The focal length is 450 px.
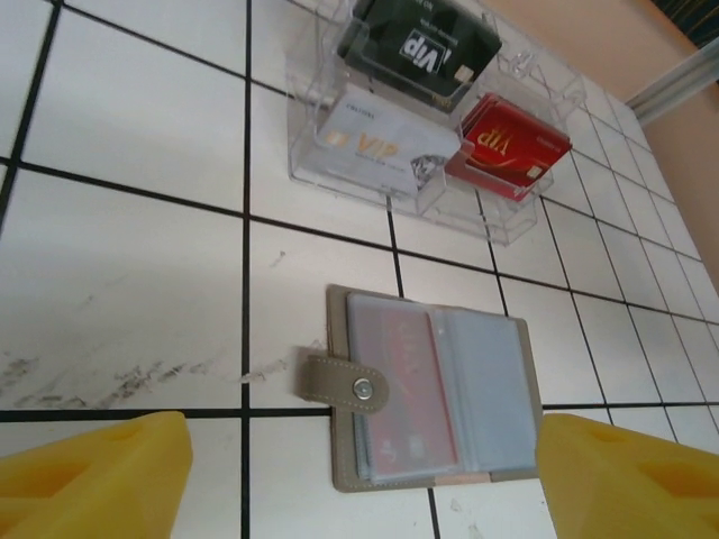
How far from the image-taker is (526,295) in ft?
1.149

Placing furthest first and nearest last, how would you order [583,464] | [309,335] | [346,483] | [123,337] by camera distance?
[309,335] > [346,483] > [123,337] > [583,464]

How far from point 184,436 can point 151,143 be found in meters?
0.174

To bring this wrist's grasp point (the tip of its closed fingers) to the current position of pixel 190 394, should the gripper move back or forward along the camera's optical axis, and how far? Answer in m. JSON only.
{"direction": "forward", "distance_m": 0.089}

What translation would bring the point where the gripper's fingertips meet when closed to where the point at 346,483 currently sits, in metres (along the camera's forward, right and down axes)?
(0.107, -0.006, 0.062)

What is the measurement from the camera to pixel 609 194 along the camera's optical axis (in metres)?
0.541

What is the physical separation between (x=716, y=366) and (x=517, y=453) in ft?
1.335

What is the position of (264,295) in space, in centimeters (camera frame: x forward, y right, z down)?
(22.0, -4.6, 1.2)

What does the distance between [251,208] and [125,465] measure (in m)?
0.180

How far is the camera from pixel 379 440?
0.214 metres

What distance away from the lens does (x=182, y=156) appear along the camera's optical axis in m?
0.226

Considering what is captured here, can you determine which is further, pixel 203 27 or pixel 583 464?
pixel 203 27

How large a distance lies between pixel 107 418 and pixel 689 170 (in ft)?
2.881

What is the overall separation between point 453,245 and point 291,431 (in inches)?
7.18

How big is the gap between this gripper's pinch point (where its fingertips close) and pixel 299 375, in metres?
0.124

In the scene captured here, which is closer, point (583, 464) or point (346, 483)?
point (583, 464)

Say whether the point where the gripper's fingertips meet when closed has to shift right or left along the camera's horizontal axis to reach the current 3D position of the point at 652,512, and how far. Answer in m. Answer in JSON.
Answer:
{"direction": "right", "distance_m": 0.038}

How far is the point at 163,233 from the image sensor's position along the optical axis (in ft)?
0.669

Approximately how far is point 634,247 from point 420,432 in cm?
42.7

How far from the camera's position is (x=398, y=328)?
0.819 ft

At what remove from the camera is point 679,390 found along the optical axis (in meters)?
0.435

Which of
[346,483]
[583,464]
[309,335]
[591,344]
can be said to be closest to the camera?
[583,464]

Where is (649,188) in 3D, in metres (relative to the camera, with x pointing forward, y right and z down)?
(0.644, 0.428, -0.123)

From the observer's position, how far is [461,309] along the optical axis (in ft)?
0.954

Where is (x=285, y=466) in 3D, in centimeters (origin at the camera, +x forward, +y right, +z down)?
(19.2, -3.1, 8.5)

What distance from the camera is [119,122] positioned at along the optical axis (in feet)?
0.701
